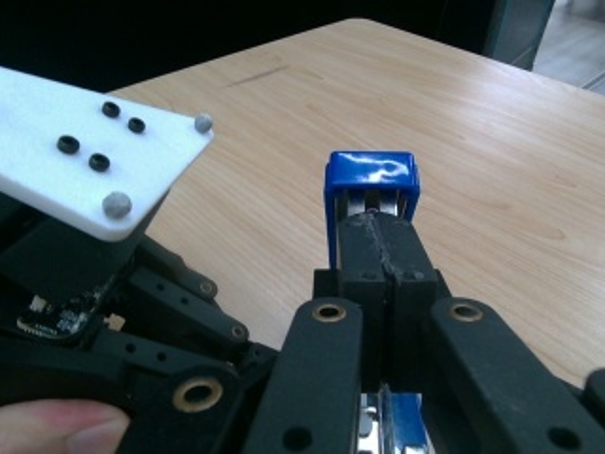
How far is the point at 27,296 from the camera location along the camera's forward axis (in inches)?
4.73

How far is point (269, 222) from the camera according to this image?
0.936 feet

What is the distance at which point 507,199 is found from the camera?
0.293 m

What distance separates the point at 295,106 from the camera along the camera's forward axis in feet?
1.332

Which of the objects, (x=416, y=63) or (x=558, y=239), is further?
(x=416, y=63)

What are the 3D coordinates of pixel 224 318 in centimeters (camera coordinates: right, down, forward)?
(-3.0, 3.6, 16.3)

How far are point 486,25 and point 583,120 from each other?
1114 millimetres

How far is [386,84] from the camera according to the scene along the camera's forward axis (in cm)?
44.0

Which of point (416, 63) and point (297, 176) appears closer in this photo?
point (297, 176)

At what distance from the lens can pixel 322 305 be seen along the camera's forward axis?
0.226ft

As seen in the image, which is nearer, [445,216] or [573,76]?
[445,216]

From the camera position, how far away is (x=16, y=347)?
0.112 m

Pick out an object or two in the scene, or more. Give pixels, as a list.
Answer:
- blue cap (371,174)

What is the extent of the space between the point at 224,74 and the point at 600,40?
276.8 cm

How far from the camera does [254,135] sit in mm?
369

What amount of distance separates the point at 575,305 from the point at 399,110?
9.55 inches

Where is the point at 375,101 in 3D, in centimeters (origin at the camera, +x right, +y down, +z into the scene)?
(7.4, -12.7, 41.1)

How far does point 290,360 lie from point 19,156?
0.224 ft
